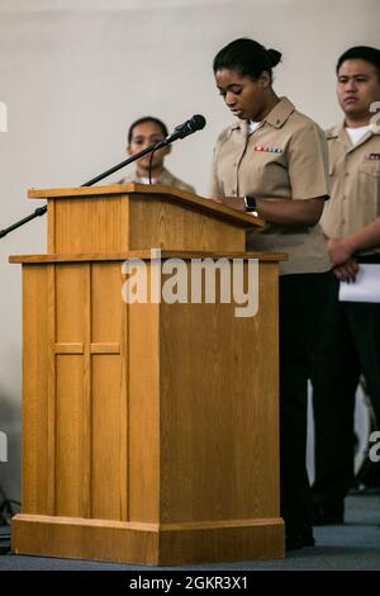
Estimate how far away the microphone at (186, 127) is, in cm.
668.0
